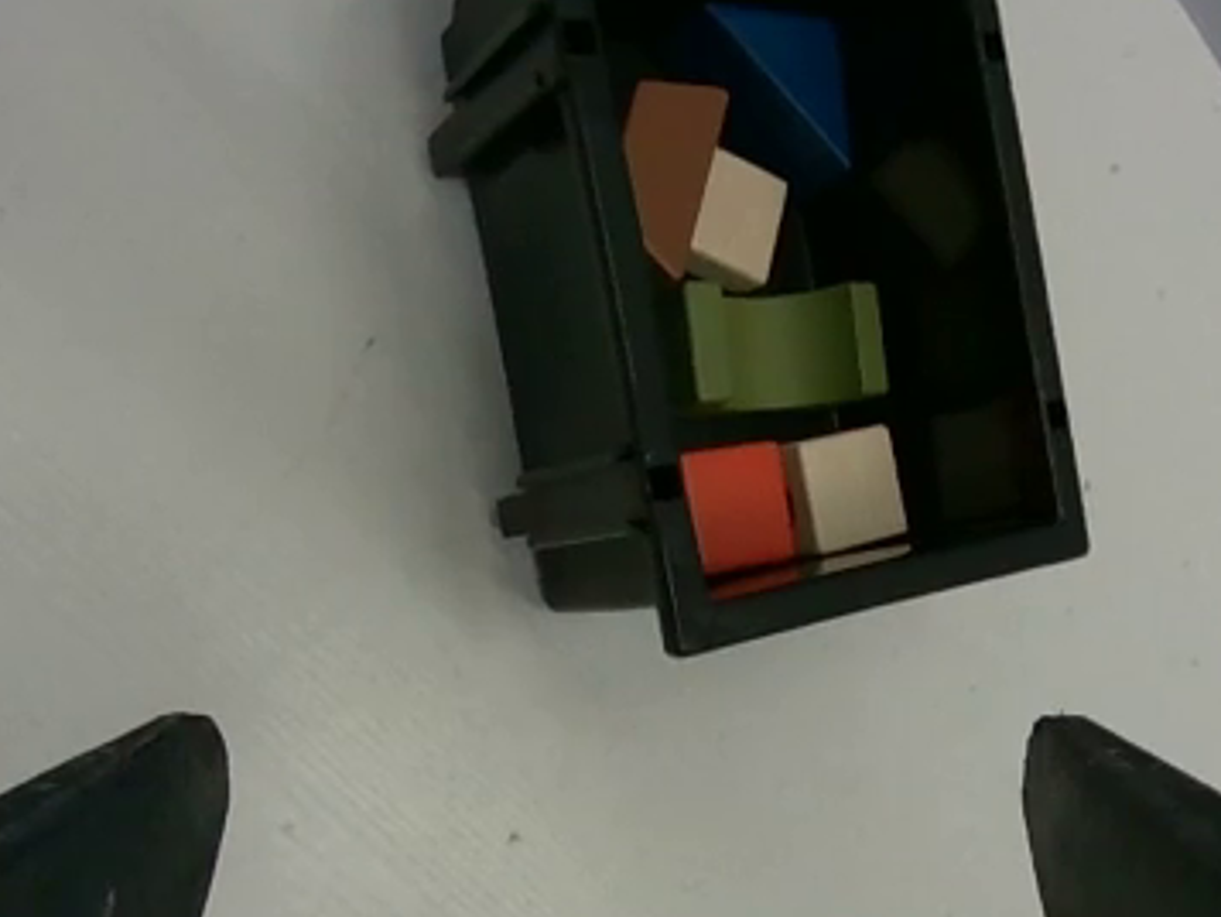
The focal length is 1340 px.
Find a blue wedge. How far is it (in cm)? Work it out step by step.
Location: (784, 83)
Endpoints: (762, 8), (775, 169)
Apparent span = √((775 − 762)² + (169 − 8)²) = 162 px
True span ≈ 4.0 cm
Distance from the camera = focal length × true span / apparent span = 1340 × 4.0 / 162 = 33.1 cm
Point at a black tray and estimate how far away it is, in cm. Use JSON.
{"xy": [545, 272], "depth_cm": 29.6}
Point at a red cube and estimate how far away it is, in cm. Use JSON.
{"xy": [733, 508], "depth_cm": 32.0}
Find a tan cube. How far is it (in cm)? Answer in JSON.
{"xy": [853, 484], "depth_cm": 33.8}
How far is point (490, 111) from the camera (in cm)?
28.8
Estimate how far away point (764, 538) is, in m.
0.324
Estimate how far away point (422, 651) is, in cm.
31.8
